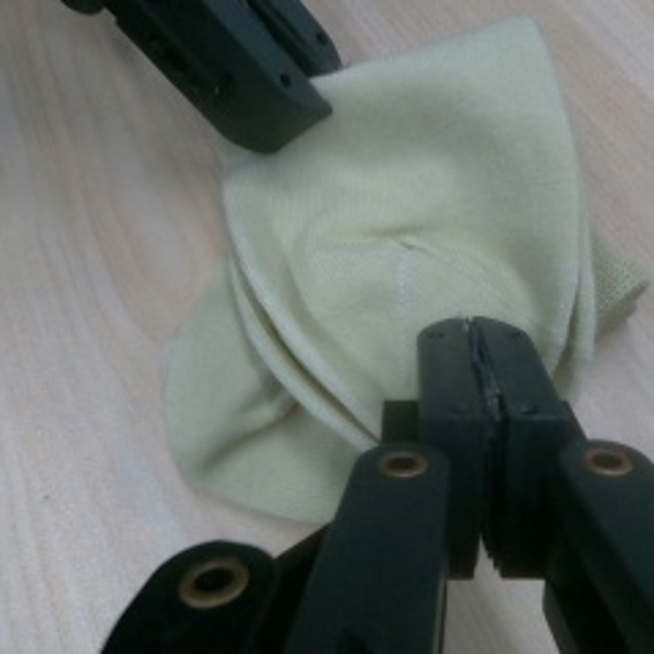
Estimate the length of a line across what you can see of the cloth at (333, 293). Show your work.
True size ≈ 8.1 cm
Edge pixels: (166, 378), (577, 170)
Size in the image = √((577 − 166)² + (378 − 170)²) = 461 px
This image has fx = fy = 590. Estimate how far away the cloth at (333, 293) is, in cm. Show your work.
Depth = focal length × true size / size in the image = 590 × 8.1 / 461 = 10.4 cm
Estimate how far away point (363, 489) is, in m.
0.061
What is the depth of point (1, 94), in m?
0.169
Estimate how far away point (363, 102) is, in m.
0.112
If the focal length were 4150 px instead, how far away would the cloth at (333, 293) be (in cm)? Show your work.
Depth = focal length × true size / size in the image = 4150 × 8.1 / 461 = 72.9 cm
